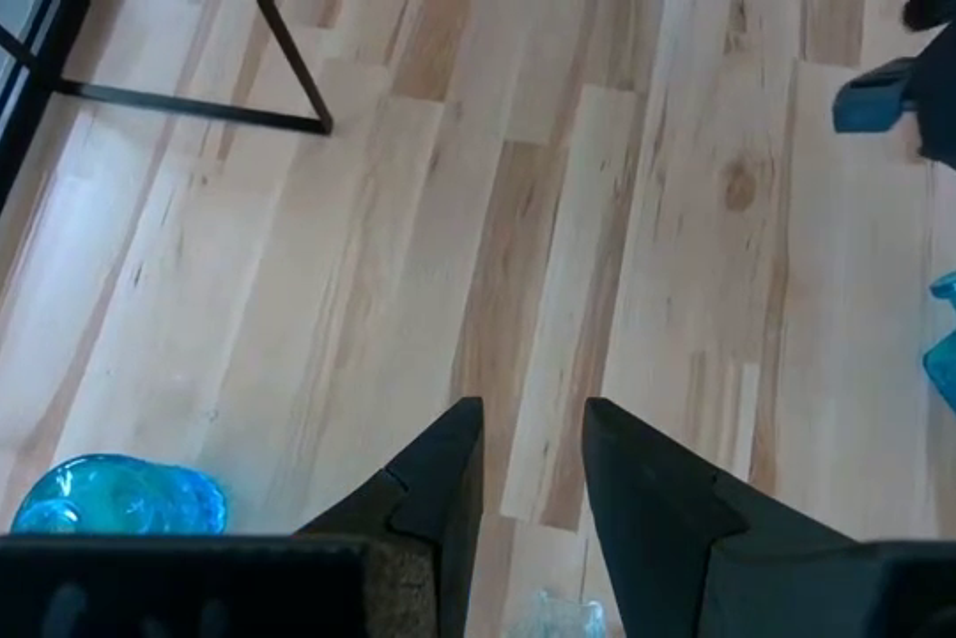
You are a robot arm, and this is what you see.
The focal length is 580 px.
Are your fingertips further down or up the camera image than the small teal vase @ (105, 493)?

The fingertips are further up in the camera image.

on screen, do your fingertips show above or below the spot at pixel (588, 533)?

The fingertips appear above the spot at pixel (588, 533) in the picture.

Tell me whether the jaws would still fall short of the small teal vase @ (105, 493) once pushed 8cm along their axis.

Yes.

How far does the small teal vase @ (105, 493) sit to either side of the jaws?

It's 0.18m to the left.

